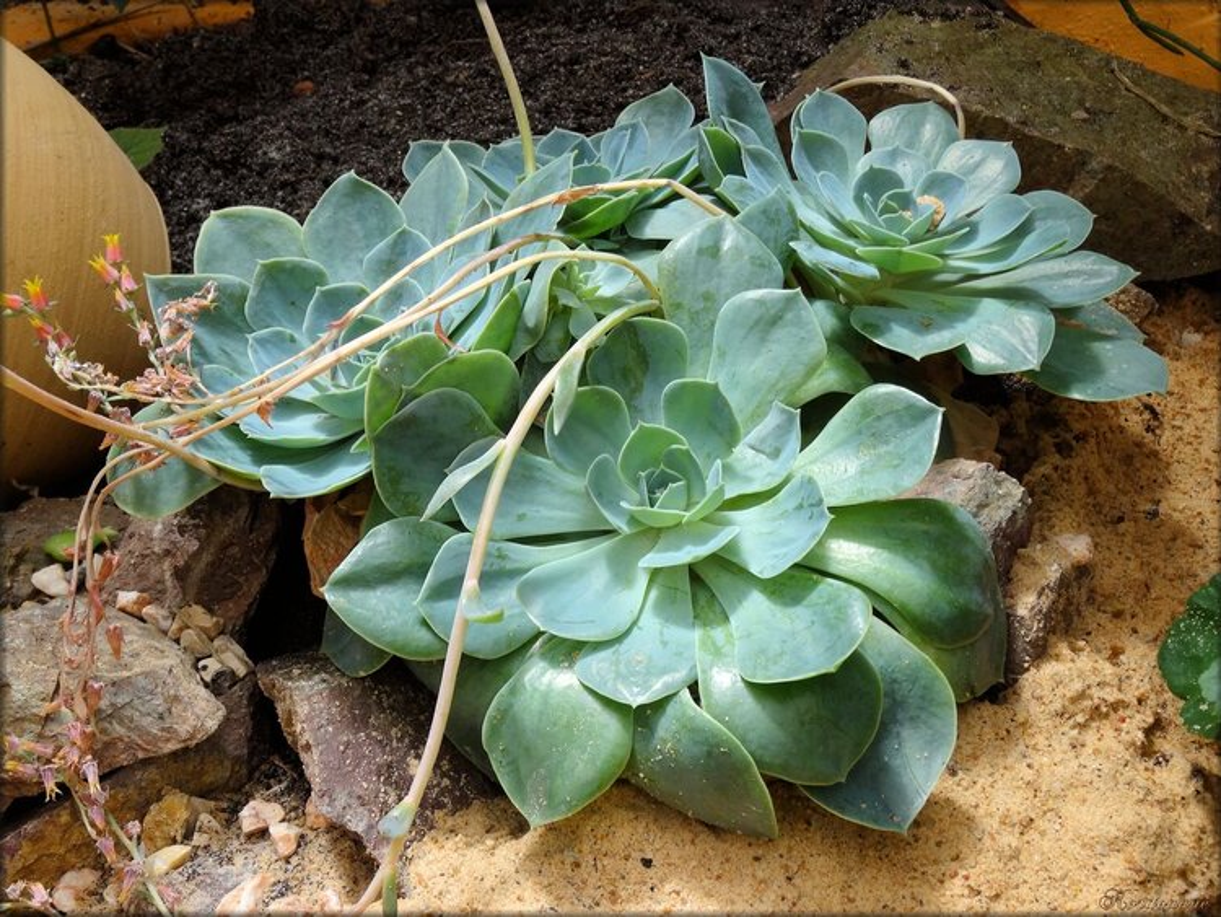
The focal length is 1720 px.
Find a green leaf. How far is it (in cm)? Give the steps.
Position in the image: (897, 740)
Endpoints: (876, 828), (917, 650)
Size in the image = √((917 - 876)² + (828 - 650)²) = 183 px
Physical size ≈ 5.4 cm
Distance = focal length · physical size / size in the image = 1720 · 5.4 / 183 = 50.8 cm
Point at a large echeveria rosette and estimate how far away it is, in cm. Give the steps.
Position in the image: (697, 572)
Endpoints: (365, 538), (995, 606)
Size in the image = √((995 - 365)² + (606 - 538)²) = 634 px
Physical size ≈ 19.5 cm
Distance = focal length · physical size / size in the image = 1720 · 19.5 / 634 = 52.9 cm
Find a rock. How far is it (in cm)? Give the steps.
Position in the image: (365, 743)
Endpoints: (261, 663), (453, 810)
Size in the image = √((453 - 261)² + (810 - 663)²) = 242 px
Physical size ≈ 7.8 cm
Distance = focal length · physical size / size in the image = 1720 · 7.8 / 242 = 55.4 cm
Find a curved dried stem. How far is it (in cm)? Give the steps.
Position in the image: (914, 83)
Endpoints: (827, 87), (961, 106)
Size in the image = √((961 - 827)² + (106 - 87)²) = 135 px
Physical size ≈ 5.2 cm
Distance = focal length · physical size / size in the image = 1720 · 5.2 / 135 = 66.3 cm
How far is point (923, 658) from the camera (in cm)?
51.4
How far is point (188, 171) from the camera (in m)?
0.764
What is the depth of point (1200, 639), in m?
0.541
